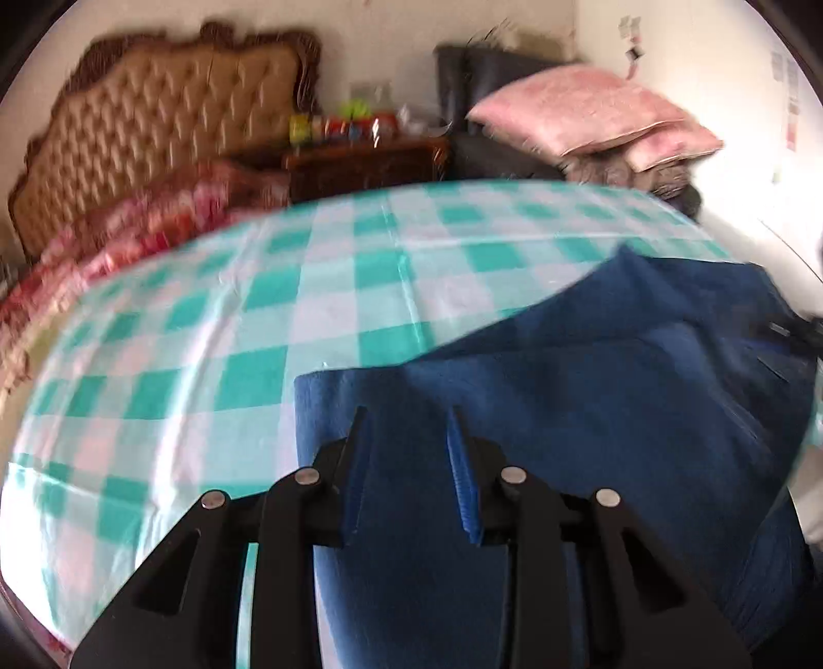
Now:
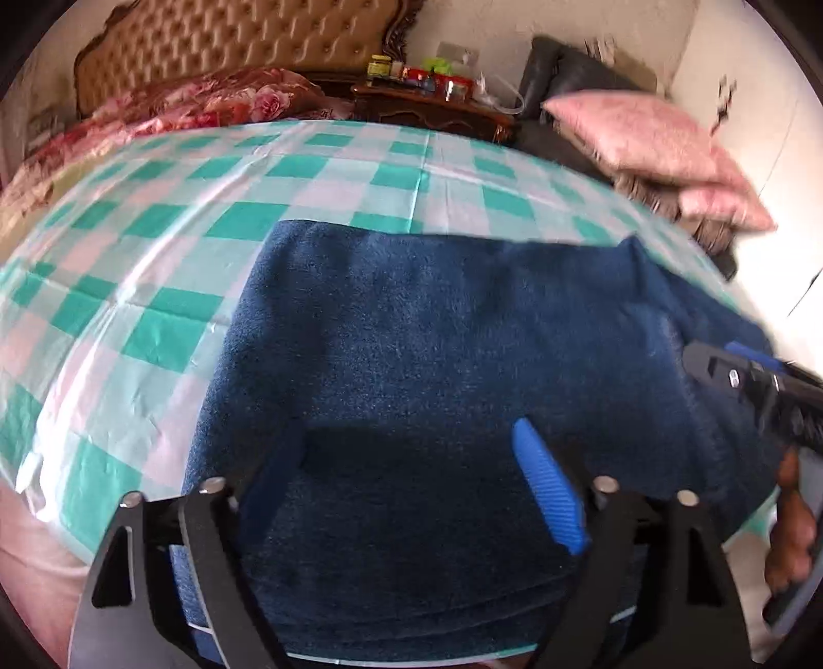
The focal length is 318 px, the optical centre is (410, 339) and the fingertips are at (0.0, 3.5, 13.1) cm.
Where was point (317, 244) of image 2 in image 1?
[358, 401]
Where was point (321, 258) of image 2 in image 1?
[366, 414]
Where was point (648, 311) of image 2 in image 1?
[667, 329]
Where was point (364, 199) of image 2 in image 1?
[359, 312]
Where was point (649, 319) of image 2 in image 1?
[670, 339]
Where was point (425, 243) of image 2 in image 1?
[461, 367]
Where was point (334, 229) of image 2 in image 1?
[367, 377]
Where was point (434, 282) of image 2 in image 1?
[488, 406]
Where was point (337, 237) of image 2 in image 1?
[375, 386]
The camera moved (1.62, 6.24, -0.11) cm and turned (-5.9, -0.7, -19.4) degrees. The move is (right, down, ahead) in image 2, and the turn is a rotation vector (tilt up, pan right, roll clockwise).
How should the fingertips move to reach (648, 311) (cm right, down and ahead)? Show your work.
In image 1: (667, 329)
Lens distortion: too large to triangulate
Estimated depth ≈ 19.3 cm
Right of the camera ≈ 18.3 cm
Down from the camera ≈ -2.2 cm
Offset = (right, down, depth) − fingertips = (18.3, -2.2, 19.3) − (0.0, 3.5, 13.1) = (18.3, -5.7, 6.2) cm
Is that point where the fingertips would close? no
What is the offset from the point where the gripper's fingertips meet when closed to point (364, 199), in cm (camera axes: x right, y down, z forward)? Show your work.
In image 1: (359, 312)
Lens distortion: too large to triangulate
Estimated depth ≈ 25.8 cm
Right of the camera ≈ -4.1 cm
Down from the camera ≈ -12.3 cm
Offset = (right, down, depth) − fingertips = (-4.1, -12.3, 25.8) − (0.0, 3.5, 13.1) = (-4.1, -15.8, 12.7) cm
Is that point where the fingertips would close? no
